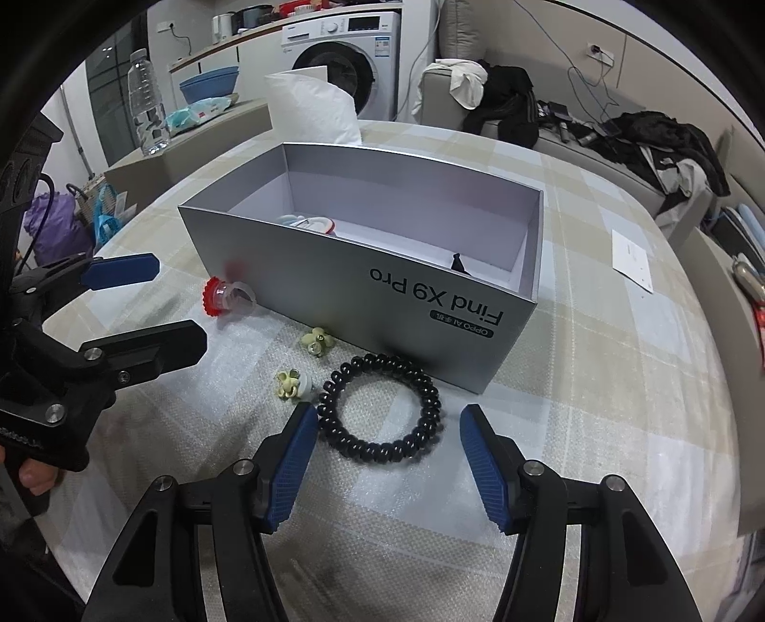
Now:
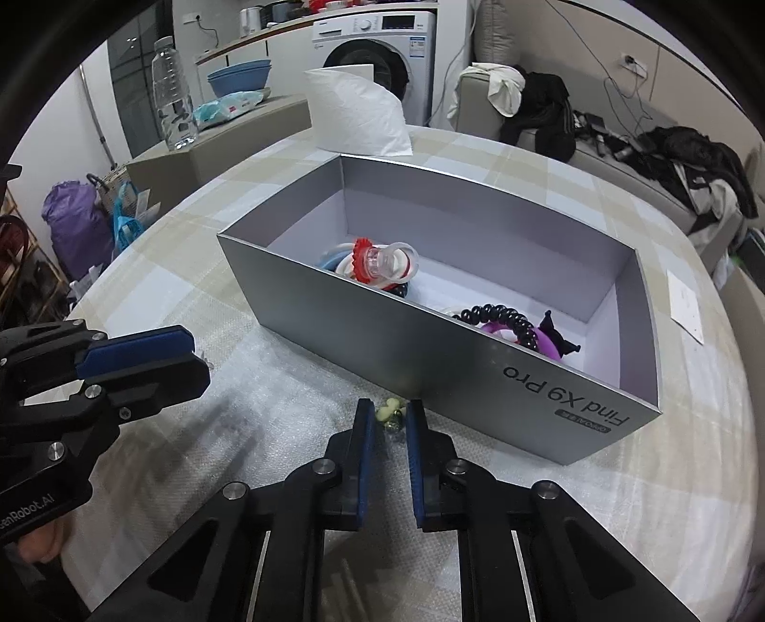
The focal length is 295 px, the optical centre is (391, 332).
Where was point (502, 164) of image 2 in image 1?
[447, 147]
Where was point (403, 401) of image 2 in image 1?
[325, 330]
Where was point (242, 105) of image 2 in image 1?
[211, 110]
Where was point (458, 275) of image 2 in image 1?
[383, 235]
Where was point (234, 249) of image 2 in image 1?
[193, 217]
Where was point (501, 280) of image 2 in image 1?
[422, 235]
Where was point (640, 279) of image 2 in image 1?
[538, 208]
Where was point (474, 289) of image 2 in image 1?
[396, 244]
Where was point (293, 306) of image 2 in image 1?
[233, 256]
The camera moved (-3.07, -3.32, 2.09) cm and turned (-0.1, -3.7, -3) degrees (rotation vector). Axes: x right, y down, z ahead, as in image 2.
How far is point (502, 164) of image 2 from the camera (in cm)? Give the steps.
Match in image 1: (447, 147)
Lens distortion: too large to triangulate
Estimated depth ≈ 31.4 cm
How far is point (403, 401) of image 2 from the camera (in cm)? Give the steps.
Match in image 1: (325, 330)
Lens distortion: small
Corrected for the turn = (325, 330) rotated by (0.1, 3.7, 3) degrees = (345, 327)
Shift in y = 327 − 401 = -74 px
Pixels from centre = 327 − 332 = -5 px
Depth = (focal length × move down − pixels from centre × move ahead) ÷ shift = (295 × (-3.32) − (-5) × 2.09) ÷ (-74) = (-979.4 − (-10.45)) ÷ (-74) = -968.95 ÷ (-74) = 13.1 cm
